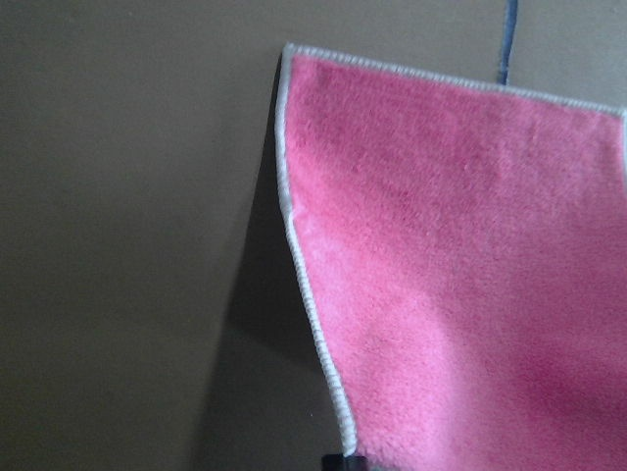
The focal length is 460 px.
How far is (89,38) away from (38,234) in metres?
0.100

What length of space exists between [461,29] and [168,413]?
269mm

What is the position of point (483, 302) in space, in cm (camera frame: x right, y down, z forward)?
(9.4, 3.6, 25.4)

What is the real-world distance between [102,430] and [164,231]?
0.330ft

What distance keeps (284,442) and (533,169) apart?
0.211 metres

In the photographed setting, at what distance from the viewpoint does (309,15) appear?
25.3 cm

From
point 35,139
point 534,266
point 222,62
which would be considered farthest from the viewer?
point 534,266

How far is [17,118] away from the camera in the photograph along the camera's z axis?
0.719 feet

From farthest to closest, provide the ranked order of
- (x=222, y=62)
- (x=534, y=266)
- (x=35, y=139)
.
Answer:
(x=534, y=266)
(x=222, y=62)
(x=35, y=139)

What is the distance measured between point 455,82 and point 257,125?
0.394ft

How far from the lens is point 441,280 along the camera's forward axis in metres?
0.249

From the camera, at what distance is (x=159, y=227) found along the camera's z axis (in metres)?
0.230

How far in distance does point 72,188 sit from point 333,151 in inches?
5.24

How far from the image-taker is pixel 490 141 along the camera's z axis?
0.268 metres

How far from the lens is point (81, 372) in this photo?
219mm

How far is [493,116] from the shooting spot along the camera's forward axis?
273mm

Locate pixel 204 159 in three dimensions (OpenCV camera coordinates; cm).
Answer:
(-5.7, -4.1, 23.7)

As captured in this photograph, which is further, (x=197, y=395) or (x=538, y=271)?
(x=538, y=271)

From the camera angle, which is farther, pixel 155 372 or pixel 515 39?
pixel 515 39

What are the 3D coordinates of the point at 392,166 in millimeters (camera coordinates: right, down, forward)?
(43, -40, 252)

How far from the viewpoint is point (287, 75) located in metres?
0.248

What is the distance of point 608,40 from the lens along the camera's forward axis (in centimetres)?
29.4

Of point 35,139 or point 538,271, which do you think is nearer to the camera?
point 35,139
